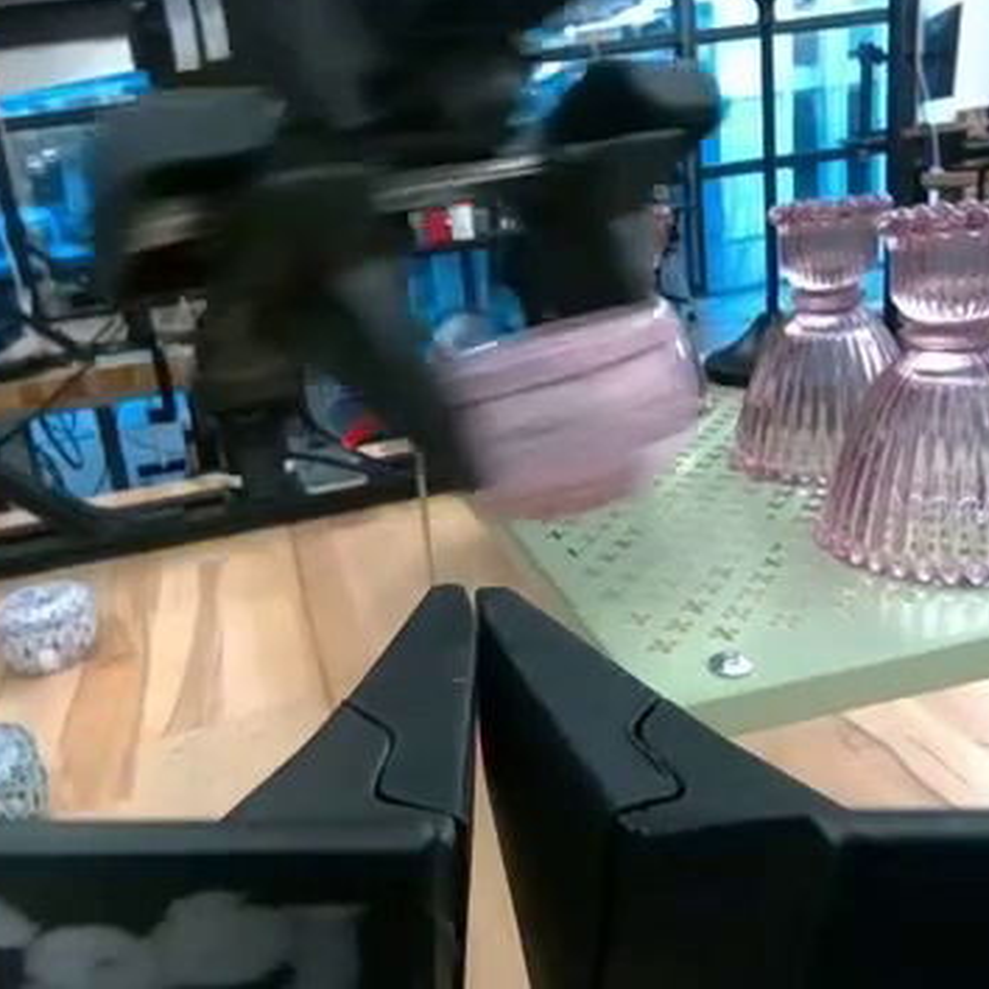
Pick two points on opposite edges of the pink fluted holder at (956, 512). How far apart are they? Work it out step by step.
Physical span ≈ 9.7 cm
Edges: (910, 211), (964, 585)
Span in the image = sqrt((964 - 910)^2 + (585 - 211)^2) = 378 px
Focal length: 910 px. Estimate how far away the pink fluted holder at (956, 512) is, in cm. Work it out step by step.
Distance from the camera = focal length * physical span / span in the image = 910 * 9.7 / 378 = 23.4 cm
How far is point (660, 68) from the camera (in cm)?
25.6
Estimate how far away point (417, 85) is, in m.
0.224
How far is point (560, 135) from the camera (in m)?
0.265
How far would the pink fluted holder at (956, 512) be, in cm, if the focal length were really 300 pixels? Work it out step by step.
Distance from the camera = focal length * physical span / span in the image = 300 * 9.7 / 378 = 7.7 cm
